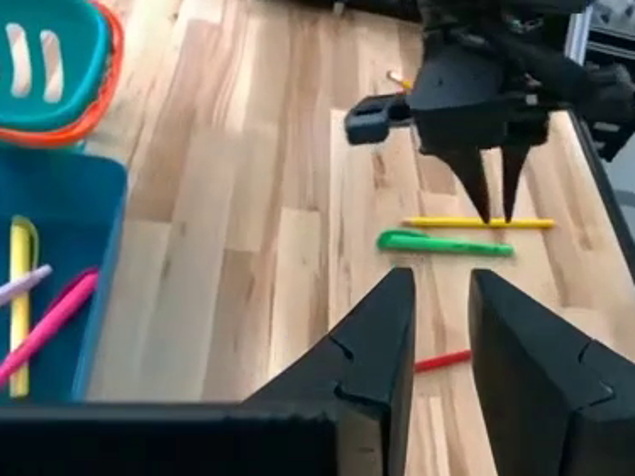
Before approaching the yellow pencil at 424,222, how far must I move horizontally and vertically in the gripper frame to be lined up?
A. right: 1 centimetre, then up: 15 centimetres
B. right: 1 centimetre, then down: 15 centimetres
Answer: B.
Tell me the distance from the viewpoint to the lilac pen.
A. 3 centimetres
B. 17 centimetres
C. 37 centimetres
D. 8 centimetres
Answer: C.
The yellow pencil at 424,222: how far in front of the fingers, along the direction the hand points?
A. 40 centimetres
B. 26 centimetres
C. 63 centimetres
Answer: A.
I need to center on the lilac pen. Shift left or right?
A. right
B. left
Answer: B.
